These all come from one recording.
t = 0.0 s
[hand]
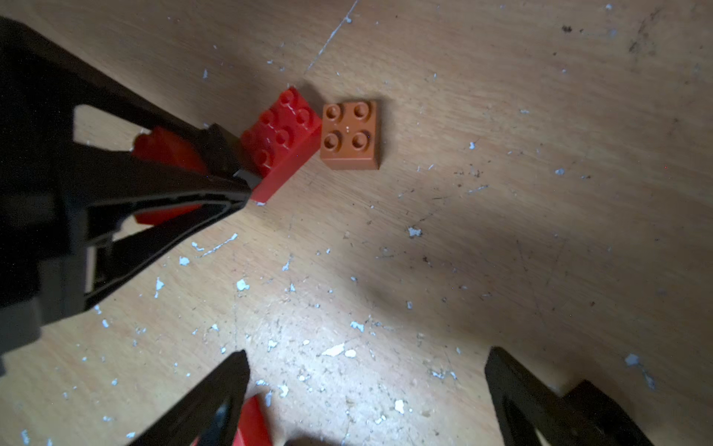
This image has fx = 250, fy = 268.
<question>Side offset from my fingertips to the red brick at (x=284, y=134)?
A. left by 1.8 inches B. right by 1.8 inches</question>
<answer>A</answer>
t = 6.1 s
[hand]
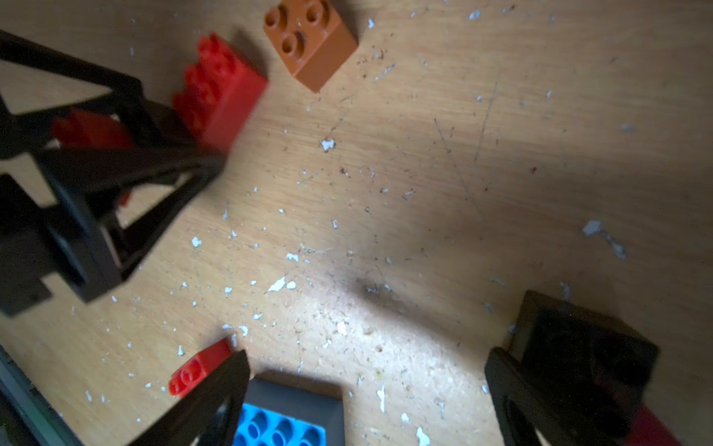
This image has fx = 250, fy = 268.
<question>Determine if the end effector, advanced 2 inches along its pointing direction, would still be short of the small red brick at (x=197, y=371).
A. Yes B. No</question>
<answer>B</answer>
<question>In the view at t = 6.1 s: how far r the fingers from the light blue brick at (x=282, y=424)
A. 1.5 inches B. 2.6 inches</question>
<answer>B</answer>
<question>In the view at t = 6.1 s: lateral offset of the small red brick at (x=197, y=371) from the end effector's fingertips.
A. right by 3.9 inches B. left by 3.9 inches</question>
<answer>B</answer>
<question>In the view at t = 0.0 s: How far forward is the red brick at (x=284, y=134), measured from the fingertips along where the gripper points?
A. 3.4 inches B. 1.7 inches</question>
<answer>A</answer>
